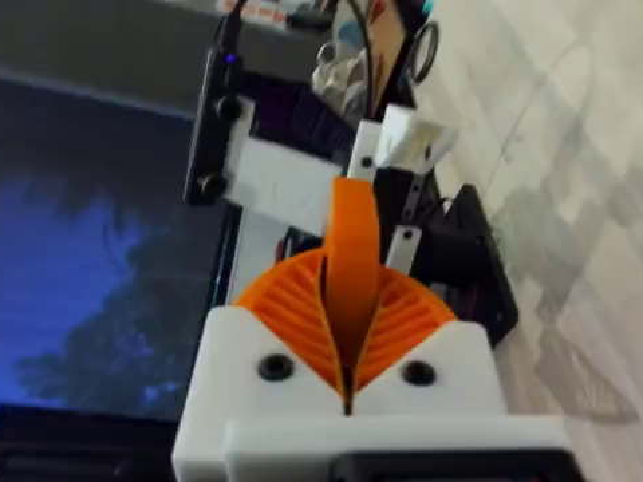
Find the distance between the spot at pixel <340, 309> and the camera. [millimeters] Answer in a sentence.
It's roughly 172 millimeters from the lens.

What's the range from the camera to the spot at pixel <135, 168>? [millimeters] Answer in a sentence.
It's 3063 millimeters away.

Now find how far the spot at pixel <24, 339> is from the spot at pixel <135, 168>. [millimeters] Tell me briefly.
~1254 millimeters

How far does the camera sit from the spot at pixel <596, 188>? [millimeters] Tell me briefly.
376 millimeters or so.

